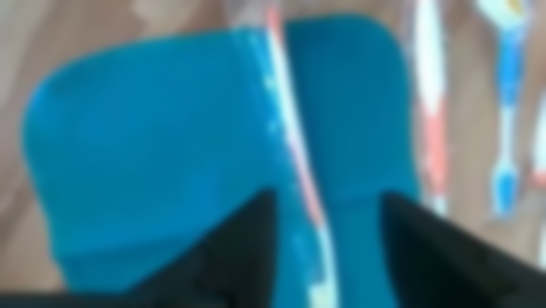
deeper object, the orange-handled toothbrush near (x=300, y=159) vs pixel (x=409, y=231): the orange-handled toothbrush near (x=300, y=159)
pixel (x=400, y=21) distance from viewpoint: 213 mm
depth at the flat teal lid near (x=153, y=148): 216 mm
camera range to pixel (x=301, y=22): 207 mm
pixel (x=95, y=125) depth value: 209 mm
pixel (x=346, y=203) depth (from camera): 236 mm
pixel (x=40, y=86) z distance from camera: 202 mm
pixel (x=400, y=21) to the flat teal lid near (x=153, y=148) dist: 145 mm
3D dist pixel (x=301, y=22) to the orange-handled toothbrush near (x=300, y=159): 70 mm
